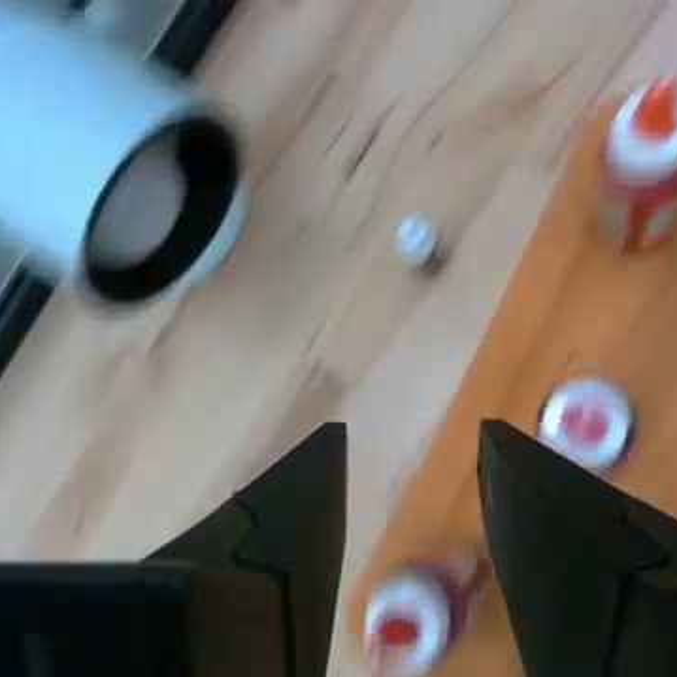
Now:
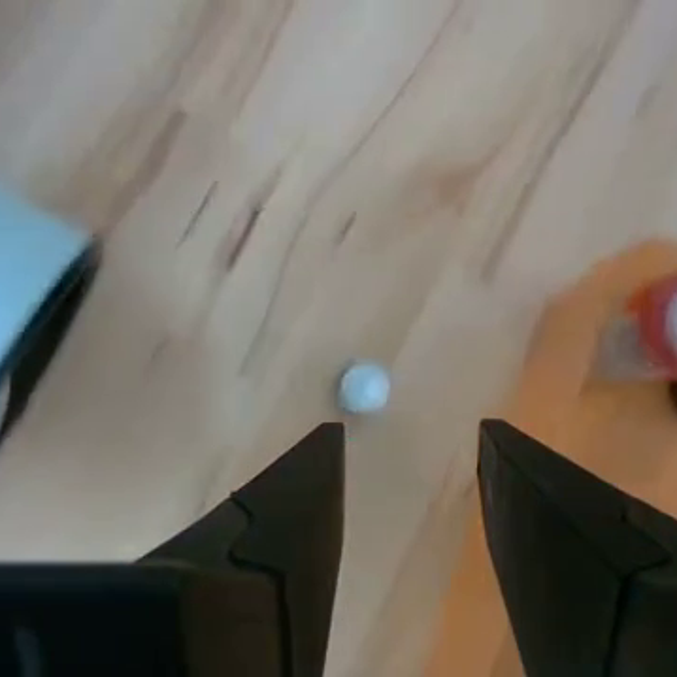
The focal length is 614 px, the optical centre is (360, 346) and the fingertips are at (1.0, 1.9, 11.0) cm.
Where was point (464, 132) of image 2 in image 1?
[538, 60]
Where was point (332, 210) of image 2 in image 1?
[428, 129]
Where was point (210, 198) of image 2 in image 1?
[344, 130]
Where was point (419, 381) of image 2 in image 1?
[481, 250]
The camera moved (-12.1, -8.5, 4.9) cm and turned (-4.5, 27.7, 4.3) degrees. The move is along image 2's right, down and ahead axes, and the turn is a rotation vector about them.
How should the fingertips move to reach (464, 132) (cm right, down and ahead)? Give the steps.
In image 1: (538, 60)
Lens distortion: small
Corrected for the turn = (538, 60) rotated by (4.5, -27.7, -4.3) degrees = (211, 1)
Disparity in x = 211 - 464 = -253 px
Pixels from centre = 211 - 360 = -149 px
Depth = (focal length × move right - pixels from centre × move ahead) / disparity = (614 × (-12.1) - (-149) × 4.9) / (-253) = (-7429.4 - (-730.1)) / (-253) = -6699.3 / (-253) = 26.5 cm
Right of the camera = (x - centre x) × depth / focal length = (464 - 360) × 26.5 / 614 = 4.5 cm
Down from the camera = (y - centre y) × depth / focal length = (132 - 346) × 26.5 / 614 = -9.2 cm
From the fingertips = (right, down, depth) - fingertips = (4.5, -9.2, 26.5) - (1.0, 1.9, 11.0) = (3.5, -11.1, 15.5) cm
If I closed now, would that point be between the fingertips? no
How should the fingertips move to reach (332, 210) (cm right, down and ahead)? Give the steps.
In image 1: (428, 129)
Lens distortion: small
Corrected for the turn = (428, 129) rotated by (4.5, -27.7, -4.3) degrees = (96, 60)
Disparity in x = 96 - 332 = -236 px
Pixels from centre = 96 - 360 = -264 px
Depth = (focal length × move right - pixels from centre × move ahead) / disparity = (614 × (-12.1) - (-264) × 4.9) / (-236) = (-7429.4 - (-1293.6)) / (-236) = -6135.8 / (-236) = 26.0 cm
Right of the camera = (x - centre x) × depth / focal length = (332 - 360) × 26.0 / 614 = -1.2 cm
Down from the camera = (y - centre y) × depth / focal length = (210 - 346) × 26.0 / 614 = -5.8 cm
From the fingertips = (right, down, depth) - fingertips = (-1.2, -5.8, 26.0) - (1.0, 1.9, 11.0) = (-2.2, -7.7, 15.0) cm
If I closed now, would that point be between the fingertips? no
